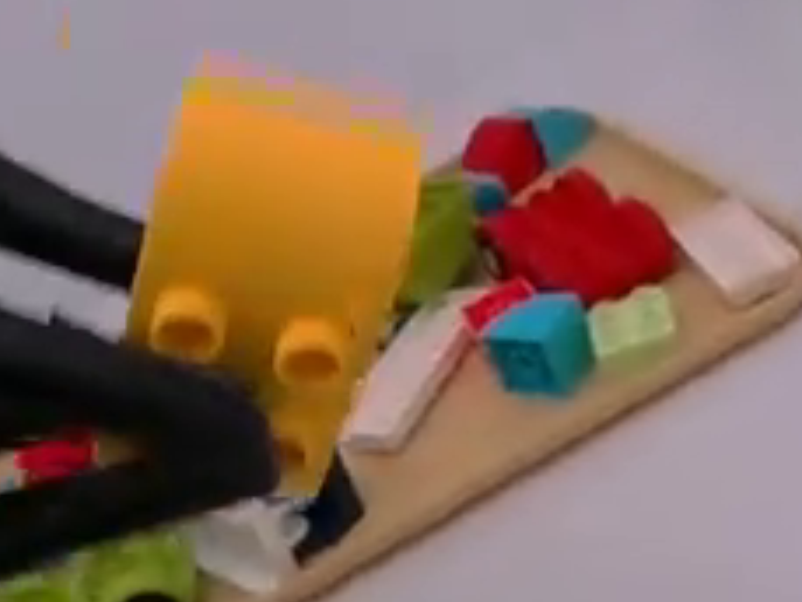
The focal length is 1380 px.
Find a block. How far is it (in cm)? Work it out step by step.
Position in the image: (278, 239)
Edges: (146, 245), (391, 318)
Apparent size = sqrt((391 - 146)^2 + (318 - 245)^2) = 256 px
Physical size: about 3.2 cm
Depth = focal length * physical size / apparent size = 1380 * 3.2 / 256 = 17.2 cm
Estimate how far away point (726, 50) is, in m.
0.742
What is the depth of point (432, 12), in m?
0.858
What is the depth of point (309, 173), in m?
0.170
